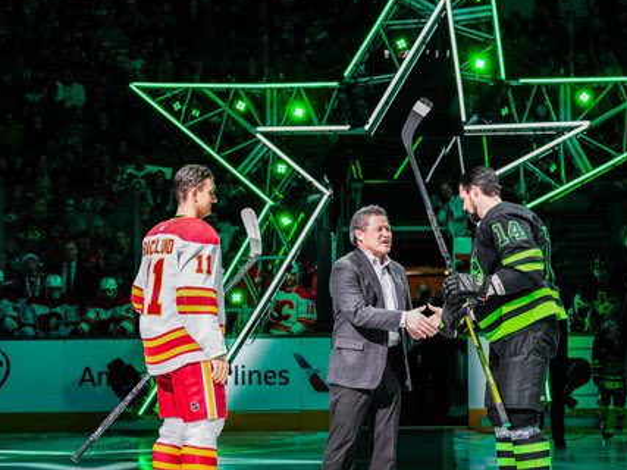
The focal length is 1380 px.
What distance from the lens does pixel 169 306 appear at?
8.22 meters

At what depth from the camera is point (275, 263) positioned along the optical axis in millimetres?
17113

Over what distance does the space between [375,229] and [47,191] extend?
1275 cm

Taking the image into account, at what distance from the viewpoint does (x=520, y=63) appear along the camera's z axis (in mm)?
21577

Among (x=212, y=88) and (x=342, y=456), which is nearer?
(x=342, y=456)

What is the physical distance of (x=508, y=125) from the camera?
1458 cm

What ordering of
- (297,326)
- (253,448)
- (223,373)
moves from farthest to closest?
(297,326), (253,448), (223,373)

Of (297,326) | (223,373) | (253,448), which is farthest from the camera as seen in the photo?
(297,326)

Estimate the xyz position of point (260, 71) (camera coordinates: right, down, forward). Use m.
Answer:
(-0.95, -2.94, 24.72)

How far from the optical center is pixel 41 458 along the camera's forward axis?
46.2 feet

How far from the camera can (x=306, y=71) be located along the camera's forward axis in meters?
21.7

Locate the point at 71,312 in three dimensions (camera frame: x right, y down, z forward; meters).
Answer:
(-3.16, 1.01, 18.09)

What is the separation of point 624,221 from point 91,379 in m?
7.68

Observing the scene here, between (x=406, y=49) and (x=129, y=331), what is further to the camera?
(x=129, y=331)

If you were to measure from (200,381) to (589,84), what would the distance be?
8.50 m

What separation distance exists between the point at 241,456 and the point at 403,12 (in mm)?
5300

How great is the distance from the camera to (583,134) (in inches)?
625

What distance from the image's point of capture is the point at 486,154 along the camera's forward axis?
53.6 ft

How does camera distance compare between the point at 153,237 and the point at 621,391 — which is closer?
the point at 153,237

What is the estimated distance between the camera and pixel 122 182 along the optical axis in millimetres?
20962

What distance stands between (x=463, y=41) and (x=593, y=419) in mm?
5219

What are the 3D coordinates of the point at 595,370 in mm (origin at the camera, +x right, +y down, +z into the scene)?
(3416, 1647, 16552)

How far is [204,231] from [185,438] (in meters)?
1.23
